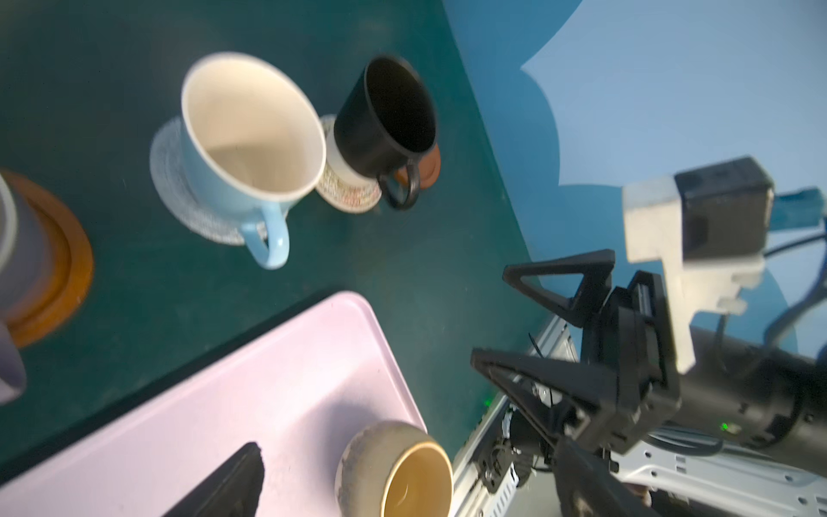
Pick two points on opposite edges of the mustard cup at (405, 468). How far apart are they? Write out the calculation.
Actual size ~ 10.5 cm
Endpoints: (337, 468), (451, 468)
Size in the image = 451 - 337 = 114 px
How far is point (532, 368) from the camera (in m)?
0.17
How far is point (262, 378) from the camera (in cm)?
25.8
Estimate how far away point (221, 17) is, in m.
0.28
